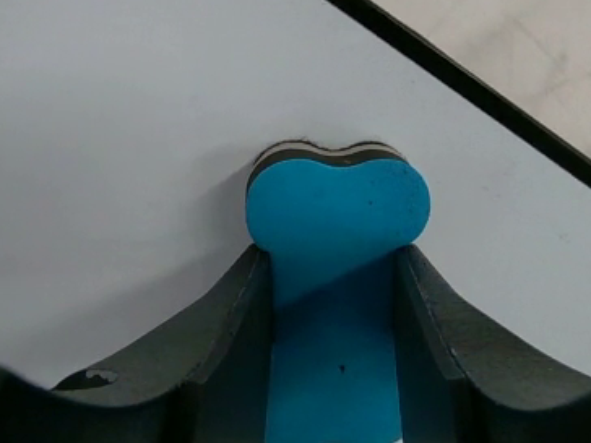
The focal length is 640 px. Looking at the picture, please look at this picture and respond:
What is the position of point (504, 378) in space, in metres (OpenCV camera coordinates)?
(0.024, 0.018, 0.073)

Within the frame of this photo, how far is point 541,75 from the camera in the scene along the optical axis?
34.7 cm

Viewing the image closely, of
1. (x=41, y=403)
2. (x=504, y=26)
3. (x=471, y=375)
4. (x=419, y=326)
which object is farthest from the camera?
(x=504, y=26)

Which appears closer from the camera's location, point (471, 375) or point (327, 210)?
point (471, 375)

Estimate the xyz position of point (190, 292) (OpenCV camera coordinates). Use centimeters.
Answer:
(-2.4, 1.7, 15.4)

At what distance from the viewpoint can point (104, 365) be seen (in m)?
0.08

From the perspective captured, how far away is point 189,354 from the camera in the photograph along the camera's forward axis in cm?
8.6

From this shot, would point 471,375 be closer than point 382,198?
Yes

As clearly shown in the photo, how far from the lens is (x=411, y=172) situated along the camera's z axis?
13.3 centimetres

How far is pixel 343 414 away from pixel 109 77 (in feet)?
0.30

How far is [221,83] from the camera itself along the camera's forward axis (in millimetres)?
135

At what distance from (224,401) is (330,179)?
0.06 meters

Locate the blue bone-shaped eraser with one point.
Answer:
(335, 271)

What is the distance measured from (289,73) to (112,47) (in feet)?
0.12

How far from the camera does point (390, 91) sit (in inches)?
5.38

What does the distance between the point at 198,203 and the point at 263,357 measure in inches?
1.66

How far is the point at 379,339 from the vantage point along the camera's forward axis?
0.14 m

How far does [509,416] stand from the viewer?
4.6 cm
